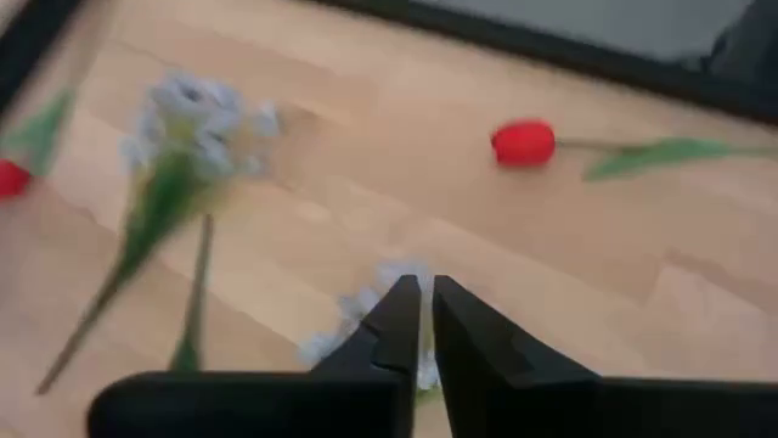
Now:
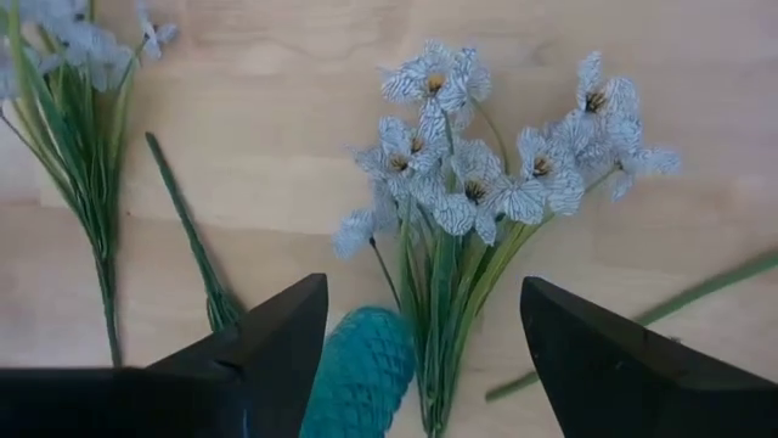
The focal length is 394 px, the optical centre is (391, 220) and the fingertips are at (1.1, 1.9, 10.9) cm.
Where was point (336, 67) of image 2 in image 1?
[353, 239]
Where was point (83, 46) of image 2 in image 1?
[209, 153]
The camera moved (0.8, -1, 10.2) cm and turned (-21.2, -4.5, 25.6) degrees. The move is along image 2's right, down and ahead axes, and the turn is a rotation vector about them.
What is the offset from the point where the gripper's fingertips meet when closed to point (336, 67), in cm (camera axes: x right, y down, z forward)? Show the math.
Match in image 1: (353, 239)
Lens distortion: small
With the camera's turn undone = (353, 239) rotated by (21.2, 4.5, -25.6) degrees = (362, 103)
Parallax in y = 103 - 67 = 36 px
Pixels from centre = 103 - 220 = -117 px
Depth = (focal length · move down - pixels from centre · move ahead) / parallax = (394 · (-1) - (-117) · 10.2) / 36 = (-394 - (-1193.4)) / 36 = 799.4 / 36 = 22.2 cm
Right of the camera = (x - centre x) · depth / focal length = (336 - 391) · 22.2 / 394 = -3.1 cm
Down from the camera = (y - centre y) · depth / focal length = (67 - 220) · 22.2 / 394 = -8.6 cm
From the fingertips = (right, down, depth) - fingertips = (-3.1, -8.6, 22.2) - (1.1, 1.9, 10.9) = (-4.2, -10.5, 11.3) cm
Between the fingers? no
